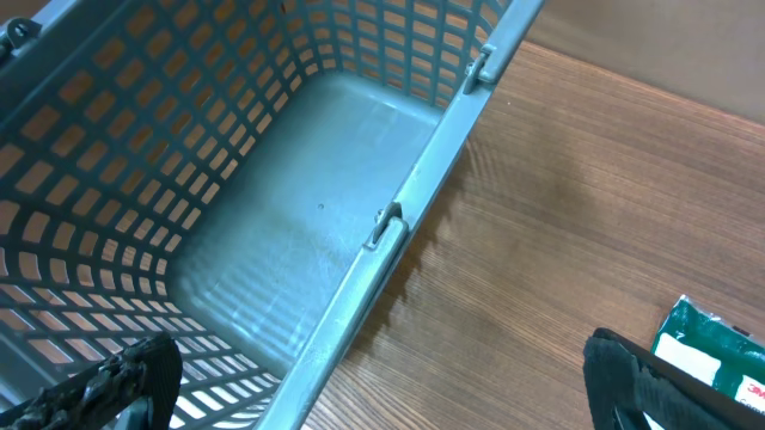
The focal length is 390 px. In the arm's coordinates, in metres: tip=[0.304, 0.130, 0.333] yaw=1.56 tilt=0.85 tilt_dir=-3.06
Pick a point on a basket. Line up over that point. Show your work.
Basket: at (395, 227)
Spot straight below the gripper: (415, 369)
Offset right in the image ≈ -0.002 m
Offset up in the image ≈ 0.062 m
Image right, in the arm's axes = (cos(yaw), sin(yaw)) = (cos(1.56), sin(1.56)) = (0.011, 1.000)
Image up, in the arm's axes = (-sin(yaw), cos(yaw)) = (-1.000, 0.011)
Move = offset right × image right + offset up × image up = -0.002 × (0.011, 1.000) + 0.062 × (-1.000, 0.011) = (-0.062, -0.001) m
New position = tip + move = (0.304, 0.130) + (-0.062, -0.001) = (0.242, 0.129) m
Length of the move = √((-0.062)² + (-0.001)²) = 0.062 m
Lined up before the move (within 0.02 m)? 0.062 ≥ 0.02, so no
